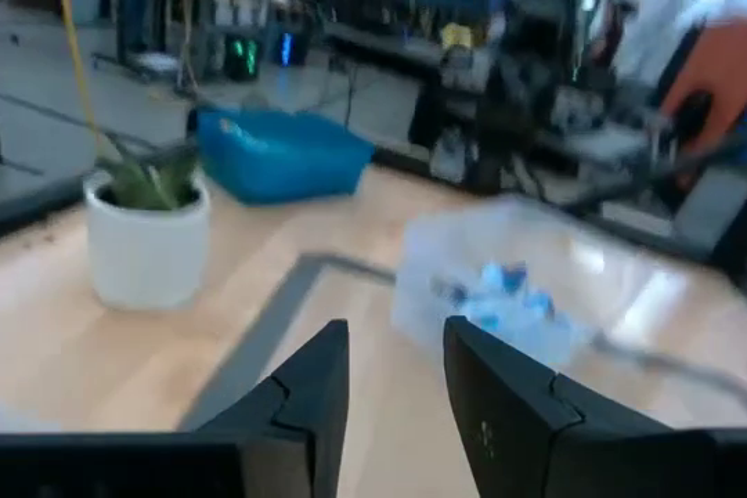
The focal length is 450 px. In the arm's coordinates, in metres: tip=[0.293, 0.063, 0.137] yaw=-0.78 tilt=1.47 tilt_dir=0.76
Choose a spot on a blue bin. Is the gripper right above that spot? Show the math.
Blue bin: pixel (280, 157)
Spot straight below the gripper: below the image
Offset right in the image ~ -0.071 m
Offset up in the image ~ 0.373 m
Image right, in the arm's axes = (cos(yaw), sin(yaw)) = (cos(-0.78), sin(-0.78)) = (0.711, -0.703)
Image up, in the arm's axes = (-sin(yaw), cos(yaw)) = (0.703, 0.711)
Move = offset right * image right + offset up * image up = -0.071 * (0.711, -0.703) + 0.373 * (0.703, 0.711) = (0.212, 0.315) m
New position = tip + move = (0.293, 0.063) + (0.212, 0.315) = (0.505, 0.378) m
Length of the move = sqrt(0.212**2 + 0.315**2) = 0.380 m
Lined up (within 0.02 m)? 0.380 >= 0.02, so no
